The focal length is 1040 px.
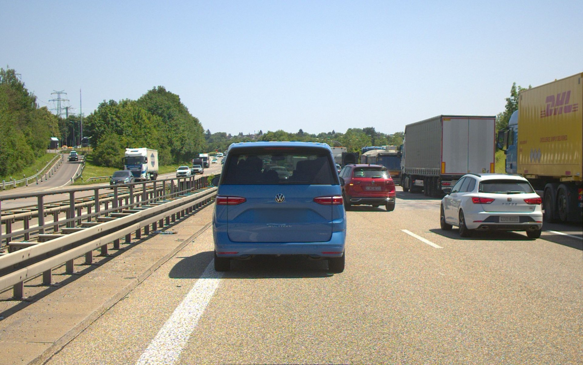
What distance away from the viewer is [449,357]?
8455mm

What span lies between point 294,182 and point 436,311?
3.51m

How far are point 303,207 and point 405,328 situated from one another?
4174 millimetres

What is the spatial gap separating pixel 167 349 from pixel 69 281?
4.61 m

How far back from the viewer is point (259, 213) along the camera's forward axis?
46.0 ft

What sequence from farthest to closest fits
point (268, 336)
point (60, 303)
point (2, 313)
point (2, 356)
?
point (60, 303)
point (2, 313)
point (268, 336)
point (2, 356)

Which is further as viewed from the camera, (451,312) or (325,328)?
(451,312)

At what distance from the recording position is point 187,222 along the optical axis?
1063 inches

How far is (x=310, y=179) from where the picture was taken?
1415 cm

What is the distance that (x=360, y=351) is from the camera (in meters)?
8.96

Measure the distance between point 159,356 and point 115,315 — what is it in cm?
236

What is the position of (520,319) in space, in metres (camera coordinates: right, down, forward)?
(2.37, 1.43, 10.67)

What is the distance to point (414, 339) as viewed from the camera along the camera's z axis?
9.37 metres

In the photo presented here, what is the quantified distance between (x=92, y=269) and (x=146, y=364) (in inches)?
270

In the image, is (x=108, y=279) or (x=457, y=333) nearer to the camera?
(x=457, y=333)

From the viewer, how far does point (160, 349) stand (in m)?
8.87

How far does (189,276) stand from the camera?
14.7 m

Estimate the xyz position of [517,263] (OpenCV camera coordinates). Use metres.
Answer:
(3.72, 1.37, 16.97)

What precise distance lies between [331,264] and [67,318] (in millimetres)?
5348

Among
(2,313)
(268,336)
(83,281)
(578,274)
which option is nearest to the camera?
(268,336)

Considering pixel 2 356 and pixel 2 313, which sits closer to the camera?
pixel 2 356

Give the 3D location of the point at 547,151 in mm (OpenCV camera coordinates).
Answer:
(7599, -790, 30630)

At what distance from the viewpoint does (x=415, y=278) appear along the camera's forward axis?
568 inches
